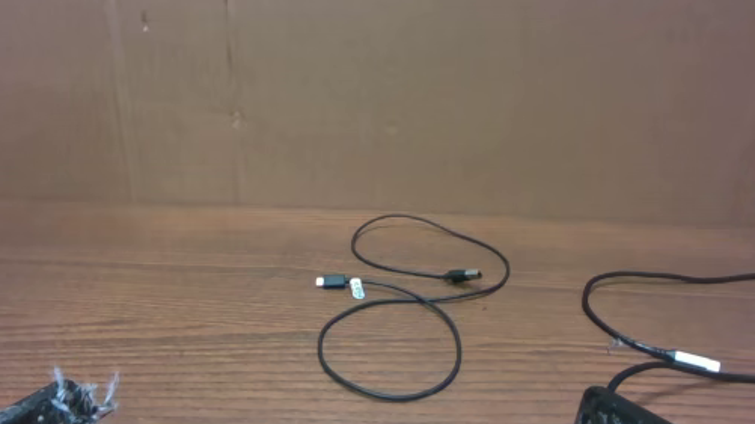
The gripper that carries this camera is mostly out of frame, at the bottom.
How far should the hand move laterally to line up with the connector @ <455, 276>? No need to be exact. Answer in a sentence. Lining my fingers up with the connector @ <455, 276> takes a sideways move of 4 in right.
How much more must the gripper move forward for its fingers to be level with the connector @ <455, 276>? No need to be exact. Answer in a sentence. For the fingertips to be even with the connector @ <455, 276>, the arm must advance 13 in.
